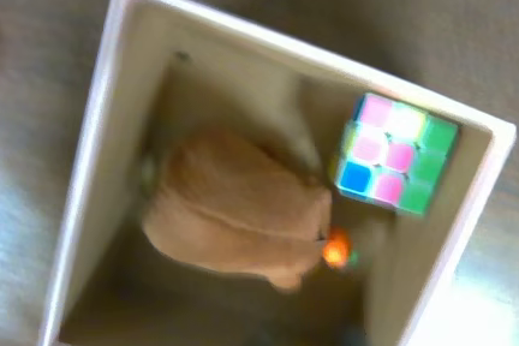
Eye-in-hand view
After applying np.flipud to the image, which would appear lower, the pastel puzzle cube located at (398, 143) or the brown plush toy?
The pastel puzzle cube.
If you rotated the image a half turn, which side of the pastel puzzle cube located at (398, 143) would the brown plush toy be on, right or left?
Right.
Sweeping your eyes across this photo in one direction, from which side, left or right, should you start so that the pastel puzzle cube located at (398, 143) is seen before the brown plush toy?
Right.
